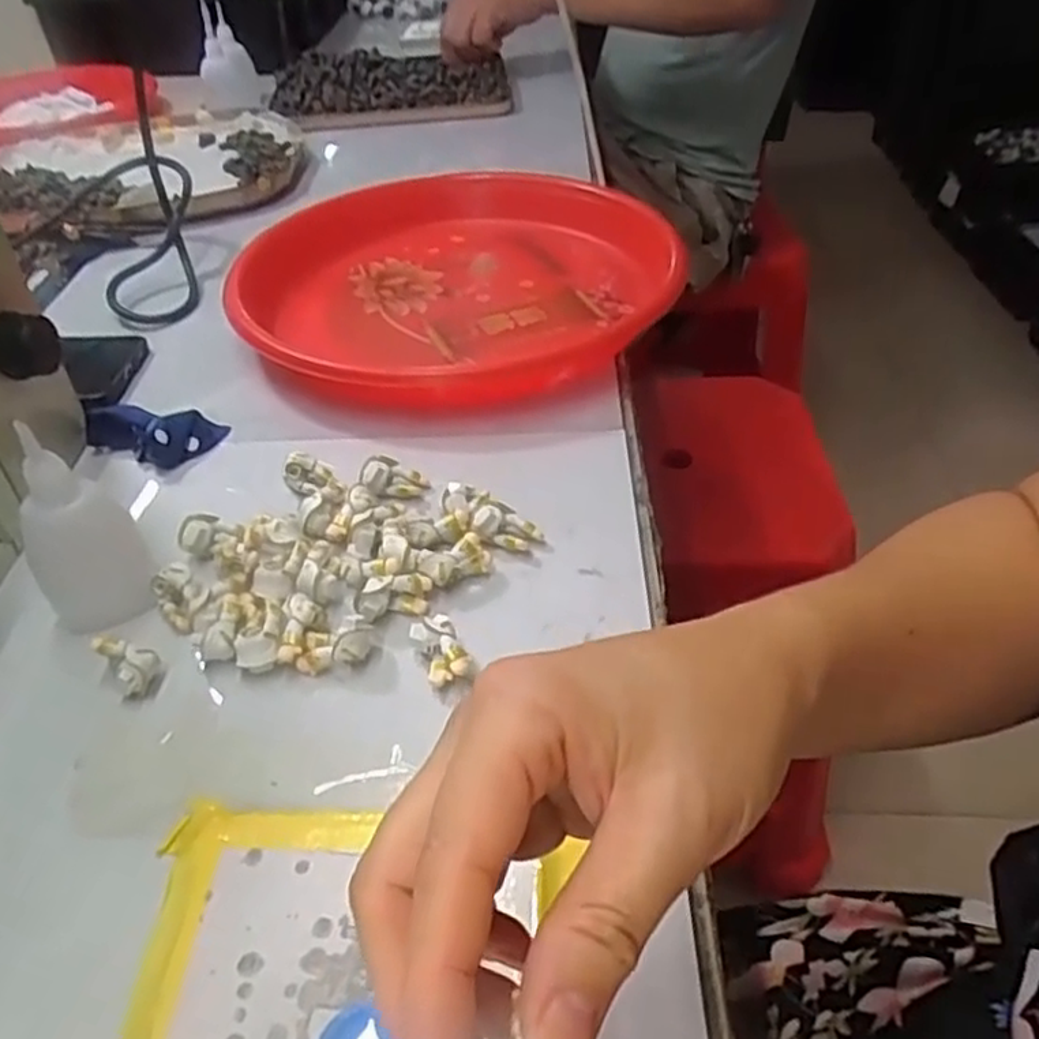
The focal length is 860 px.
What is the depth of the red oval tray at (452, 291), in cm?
57.3
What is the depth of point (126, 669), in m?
0.34
